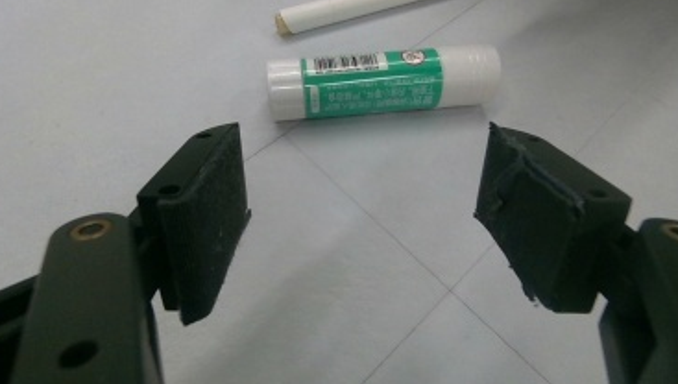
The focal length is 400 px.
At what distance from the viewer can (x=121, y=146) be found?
168 millimetres

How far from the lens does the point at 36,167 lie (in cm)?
16.2

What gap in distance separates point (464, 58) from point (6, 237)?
0.189m

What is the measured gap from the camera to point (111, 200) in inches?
6.10

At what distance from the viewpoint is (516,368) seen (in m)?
0.128

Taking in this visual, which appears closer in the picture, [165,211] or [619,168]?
[165,211]

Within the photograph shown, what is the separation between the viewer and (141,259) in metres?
0.073

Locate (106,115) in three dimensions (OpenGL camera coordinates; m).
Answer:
(-0.103, 0.034, -0.176)

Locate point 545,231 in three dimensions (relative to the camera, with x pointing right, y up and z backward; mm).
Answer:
(42, -8, -82)

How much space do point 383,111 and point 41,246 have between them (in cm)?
14.1

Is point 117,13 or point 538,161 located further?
point 117,13

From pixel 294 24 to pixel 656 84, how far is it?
17.9 cm

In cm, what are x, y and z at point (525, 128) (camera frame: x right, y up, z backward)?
(8.3, 2.8, -17.8)

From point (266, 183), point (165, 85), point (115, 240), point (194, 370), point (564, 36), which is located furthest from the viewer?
point (564, 36)

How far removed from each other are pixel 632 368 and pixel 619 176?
12.9 cm

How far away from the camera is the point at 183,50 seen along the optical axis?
0.649ft

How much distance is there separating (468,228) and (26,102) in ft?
0.654

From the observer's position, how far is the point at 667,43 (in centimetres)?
20.9

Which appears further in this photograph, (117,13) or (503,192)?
(117,13)

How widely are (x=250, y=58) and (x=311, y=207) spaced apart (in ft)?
0.290

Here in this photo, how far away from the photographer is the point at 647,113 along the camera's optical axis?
18.5 centimetres

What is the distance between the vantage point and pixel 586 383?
12.6 cm

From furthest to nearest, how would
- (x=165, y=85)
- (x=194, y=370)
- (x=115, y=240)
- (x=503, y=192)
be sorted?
1. (x=165, y=85)
2. (x=194, y=370)
3. (x=503, y=192)
4. (x=115, y=240)
